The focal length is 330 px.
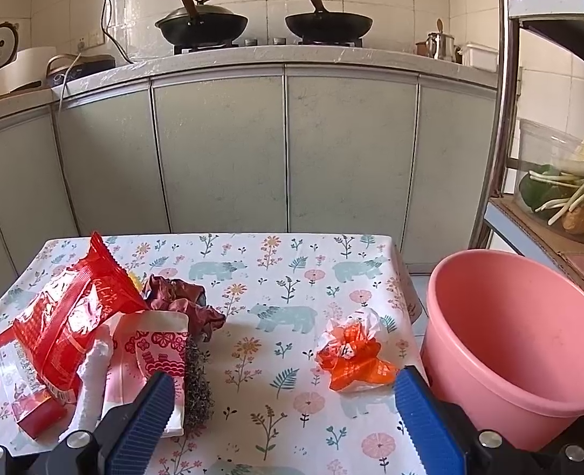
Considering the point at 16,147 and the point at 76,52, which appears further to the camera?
the point at 76,52

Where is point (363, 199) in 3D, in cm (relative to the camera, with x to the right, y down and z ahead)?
(22.9, -12.3, 105.0)

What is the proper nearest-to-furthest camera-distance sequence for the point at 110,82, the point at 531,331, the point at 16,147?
the point at 531,331
the point at 16,147
the point at 110,82

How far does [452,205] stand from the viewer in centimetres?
105.6

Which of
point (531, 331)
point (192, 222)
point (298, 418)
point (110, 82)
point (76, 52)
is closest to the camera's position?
point (298, 418)

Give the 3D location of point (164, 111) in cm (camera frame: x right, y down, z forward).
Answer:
(-37.5, -38.9, 89.9)

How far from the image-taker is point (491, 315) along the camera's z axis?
0.353 m

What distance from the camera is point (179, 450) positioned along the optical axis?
0.181 metres

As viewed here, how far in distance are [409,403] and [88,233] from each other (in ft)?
4.098

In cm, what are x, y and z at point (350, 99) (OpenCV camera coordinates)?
(16.9, -40.8, 90.4)

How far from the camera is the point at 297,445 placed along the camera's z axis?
18.9 cm

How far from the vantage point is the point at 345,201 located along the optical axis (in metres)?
1.050

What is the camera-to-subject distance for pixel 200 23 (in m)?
0.910

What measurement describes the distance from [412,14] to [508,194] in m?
1.204

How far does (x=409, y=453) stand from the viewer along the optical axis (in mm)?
175

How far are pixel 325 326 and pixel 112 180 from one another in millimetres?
971

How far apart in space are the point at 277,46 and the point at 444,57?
2.228ft

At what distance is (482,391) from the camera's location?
19.5 cm

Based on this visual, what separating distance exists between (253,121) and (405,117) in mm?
451

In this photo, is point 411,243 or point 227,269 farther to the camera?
point 411,243

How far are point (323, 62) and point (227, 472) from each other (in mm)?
943

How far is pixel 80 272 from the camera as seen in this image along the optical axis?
0.615 feet

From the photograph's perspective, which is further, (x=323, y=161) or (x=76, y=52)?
(x=76, y=52)
